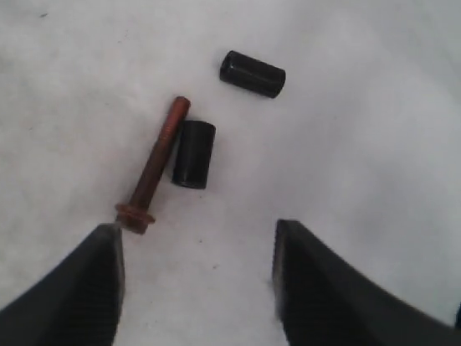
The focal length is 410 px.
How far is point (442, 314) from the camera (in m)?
0.245
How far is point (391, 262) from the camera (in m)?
0.235
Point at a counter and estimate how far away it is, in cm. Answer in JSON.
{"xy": [26, 79], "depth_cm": 18.3}
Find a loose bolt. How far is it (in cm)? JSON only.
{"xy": [156, 167], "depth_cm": 19.4}
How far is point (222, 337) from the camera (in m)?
0.197
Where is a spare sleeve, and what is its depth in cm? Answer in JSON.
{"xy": [252, 74], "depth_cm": 20.5}
